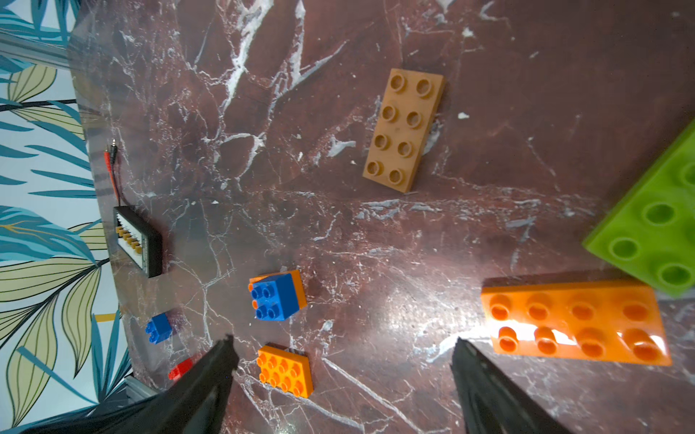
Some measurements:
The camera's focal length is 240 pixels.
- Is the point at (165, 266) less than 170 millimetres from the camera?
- no
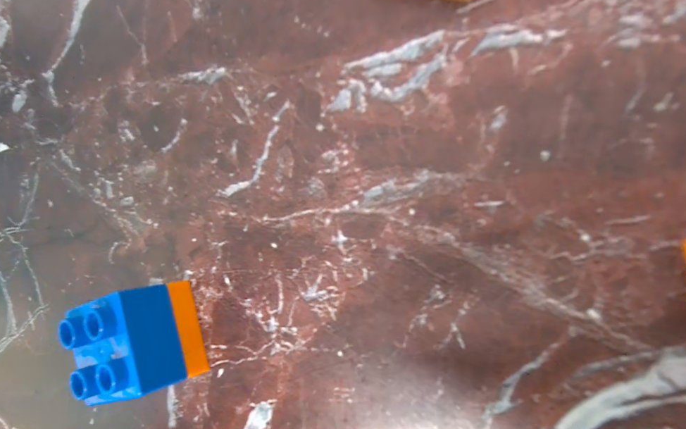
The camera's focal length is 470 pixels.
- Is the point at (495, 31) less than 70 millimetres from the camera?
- no
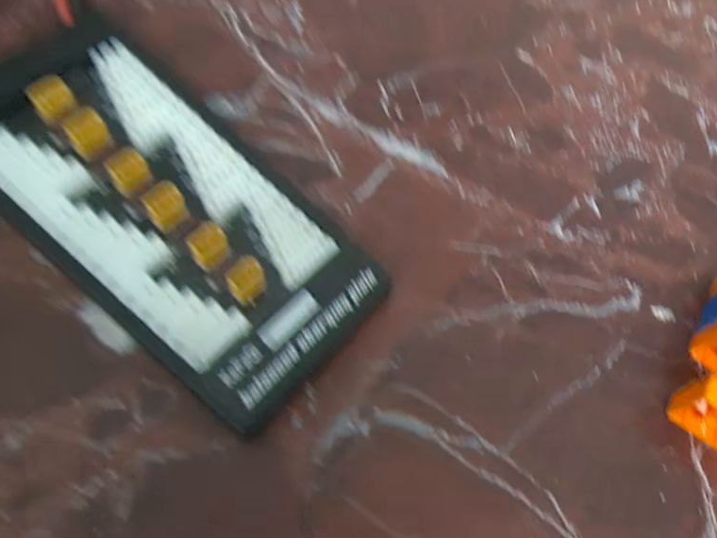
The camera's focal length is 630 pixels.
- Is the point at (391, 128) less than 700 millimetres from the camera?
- yes
